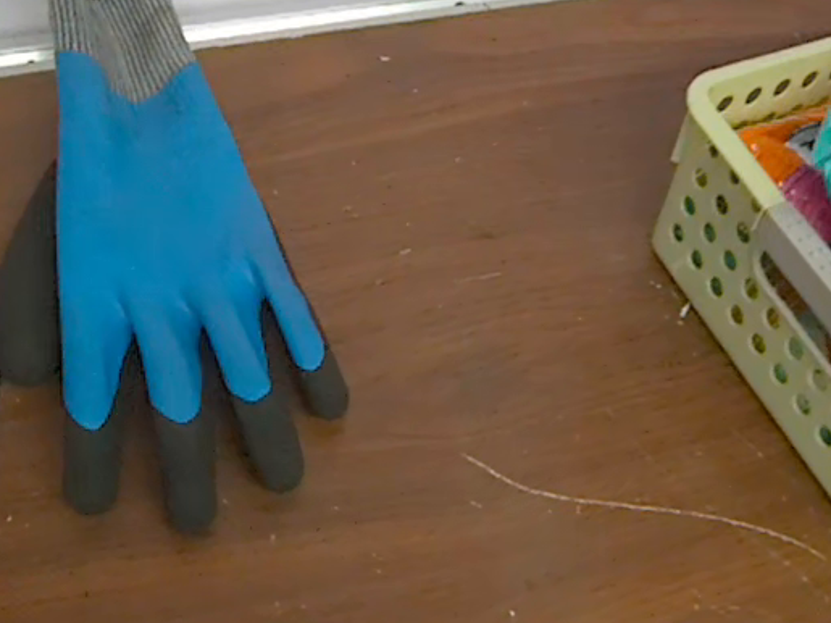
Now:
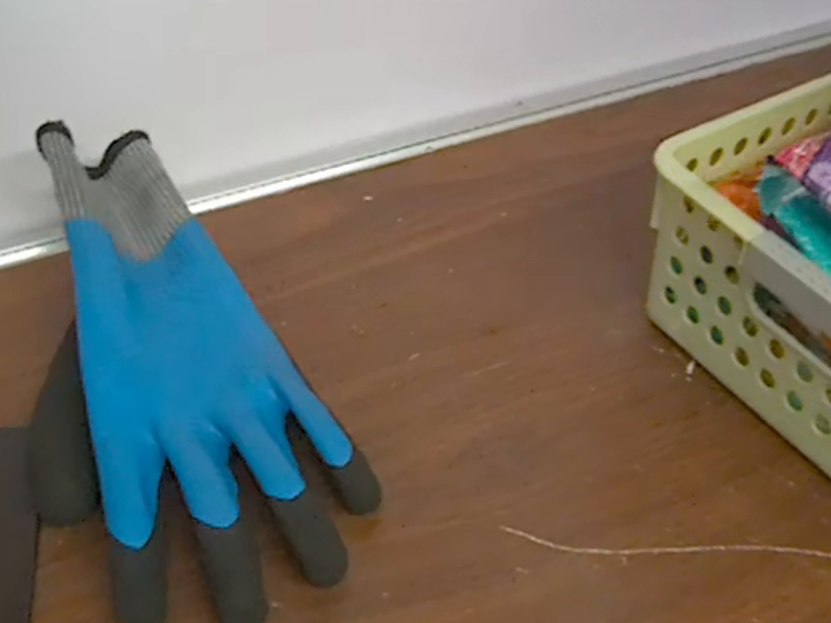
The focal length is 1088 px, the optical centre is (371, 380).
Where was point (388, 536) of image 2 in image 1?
[348, 446]
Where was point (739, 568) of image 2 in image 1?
[689, 536]
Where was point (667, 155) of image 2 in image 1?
[701, 91]
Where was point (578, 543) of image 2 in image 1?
[536, 483]
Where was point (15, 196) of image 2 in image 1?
out of view
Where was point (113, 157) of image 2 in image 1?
out of view
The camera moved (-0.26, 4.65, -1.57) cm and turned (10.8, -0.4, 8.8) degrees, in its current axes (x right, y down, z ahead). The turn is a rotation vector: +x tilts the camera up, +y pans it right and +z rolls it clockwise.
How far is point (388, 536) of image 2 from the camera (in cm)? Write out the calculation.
In image 1: (348, 446)
Lens distortion: small, but non-square pixels can throw off triangulation
Estimated depth ≈ 42.5 cm
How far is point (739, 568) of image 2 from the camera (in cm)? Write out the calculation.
In image 1: (689, 536)
Lens distortion: small, but non-square pixels can throw off triangulation
Estimated depth ≈ 41.7 cm
